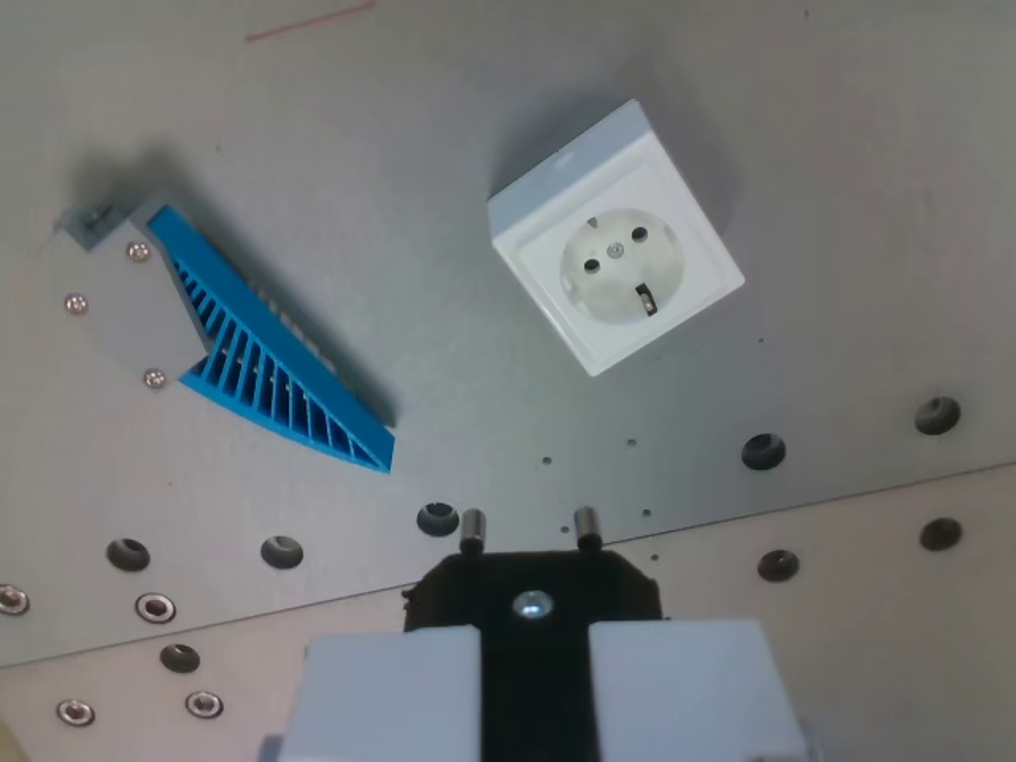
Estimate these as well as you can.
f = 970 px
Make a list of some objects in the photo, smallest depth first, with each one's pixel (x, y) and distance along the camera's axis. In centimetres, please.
white power socket: [605, 235], 31.9 cm
blue plastic finned part: [256, 369], 36.1 cm

